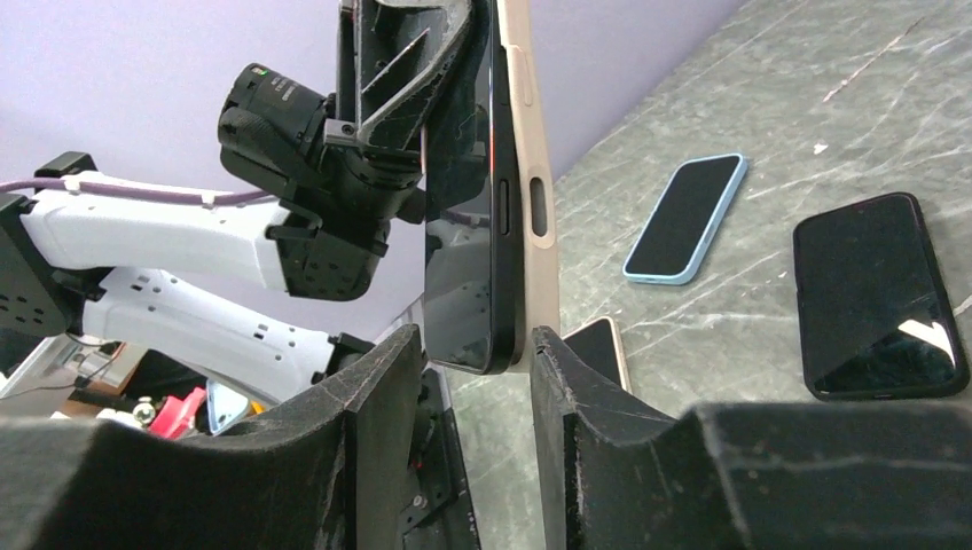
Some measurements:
(1) How far to the left or right of where the gripper is pointing is the light blue case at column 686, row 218 in centimetres?
Solution: Best guess: 18.5 centimeters to the right.
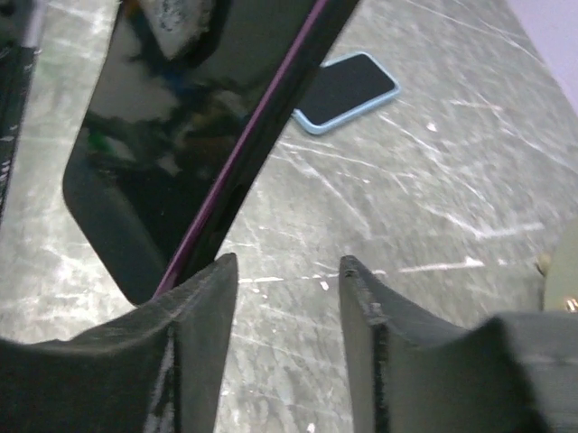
(2) How far to the left or right of where the gripper is pointing is the light-blue phone at column 347, row 90 in centimetres?
Solution: Best guess: 5.6 centimeters to the right.
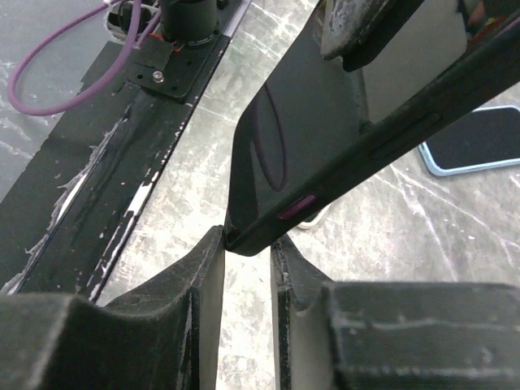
(3) How far to the left or right of where the gripper is pointing is the case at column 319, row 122 in centimetres?
Solution: Best guess: 2.2 centimeters to the right.
